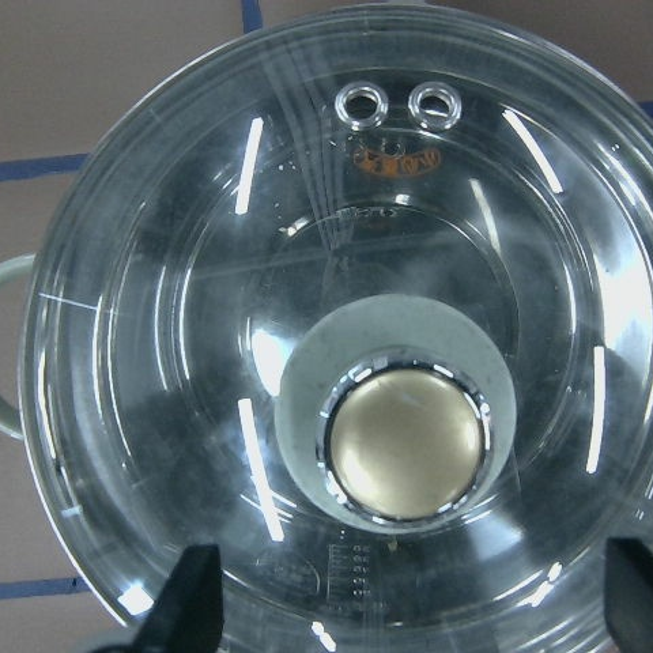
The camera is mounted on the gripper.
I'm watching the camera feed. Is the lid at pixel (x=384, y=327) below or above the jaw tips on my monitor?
above
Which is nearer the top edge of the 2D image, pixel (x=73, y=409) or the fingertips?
pixel (x=73, y=409)
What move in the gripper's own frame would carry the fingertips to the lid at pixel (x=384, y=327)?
left: 6 mm; up: 56 mm; forward: 15 mm
